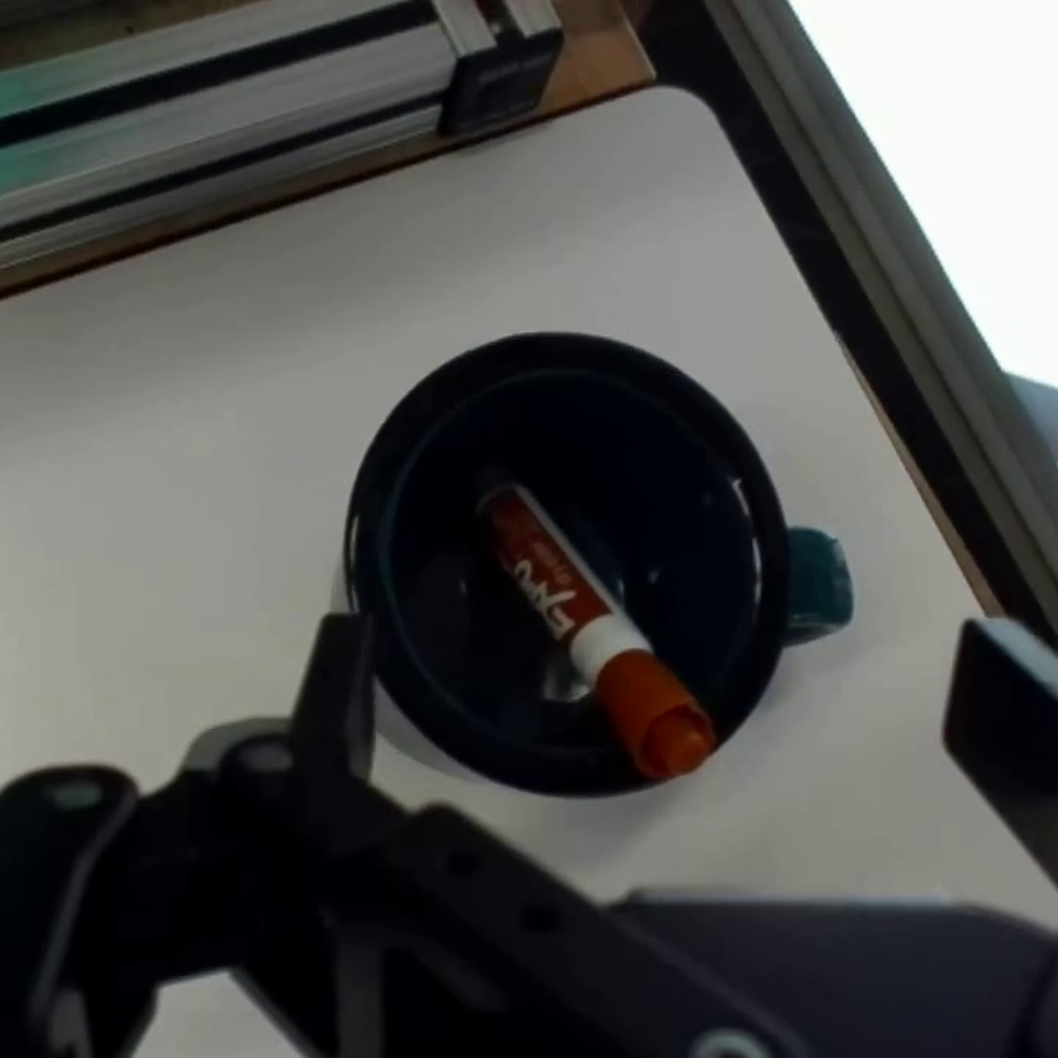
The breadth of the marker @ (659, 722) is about 0.7 inches.
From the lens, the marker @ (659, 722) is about 9.4 inches away.
